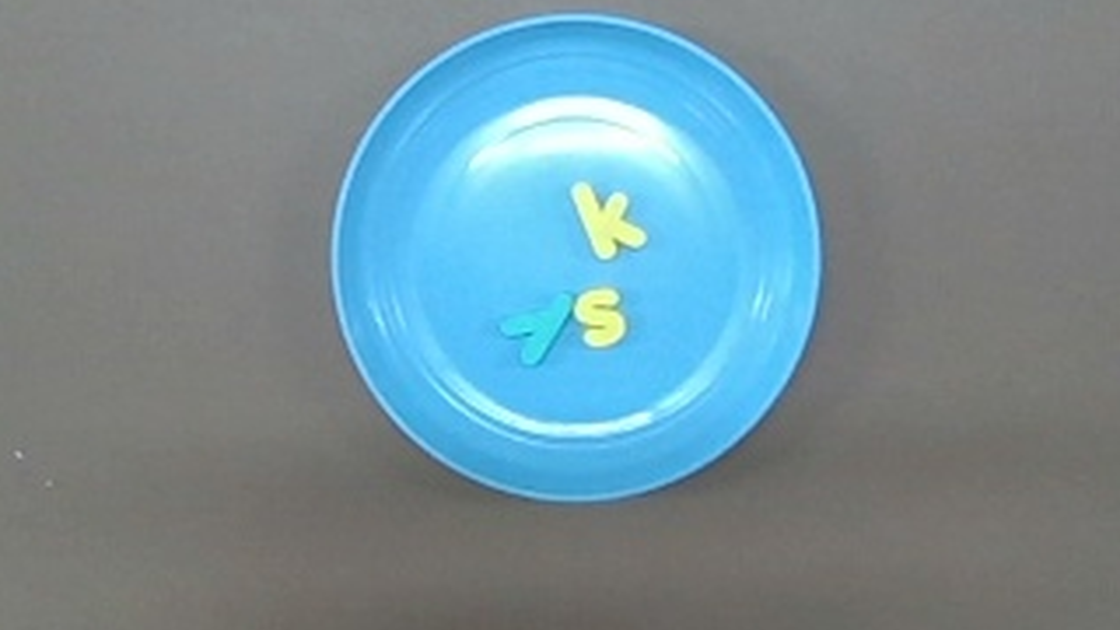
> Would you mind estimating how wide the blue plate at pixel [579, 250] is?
7.7 inches
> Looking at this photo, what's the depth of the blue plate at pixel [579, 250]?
22.2 inches
